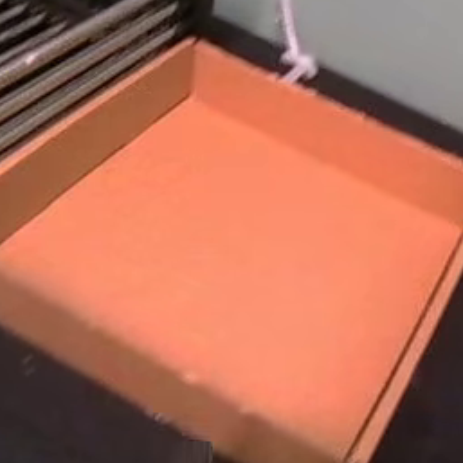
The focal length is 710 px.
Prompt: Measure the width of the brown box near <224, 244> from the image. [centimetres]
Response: 19.8 centimetres.

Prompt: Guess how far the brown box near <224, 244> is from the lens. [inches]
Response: 14.1 inches.

